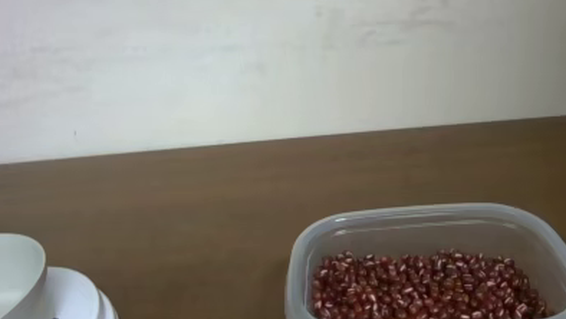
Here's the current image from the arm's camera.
**Question:** What's the depth to the point at <408, 269>?
**Answer:** Roughly 293 millimeters.

**Question:** The point at <306, 200> from the point at <52, 98>, distance?
**Answer:** That's roughly 377 millimeters.

**Question:** Can you tell how far the point at <447, 154> is from the camera?
**Answer:** I'd estimate 531 millimeters.

**Question:** Tell me the distance between the camera and the point at <306, 200>.
**Answer:** It's roughly 484 millimeters from the lens.

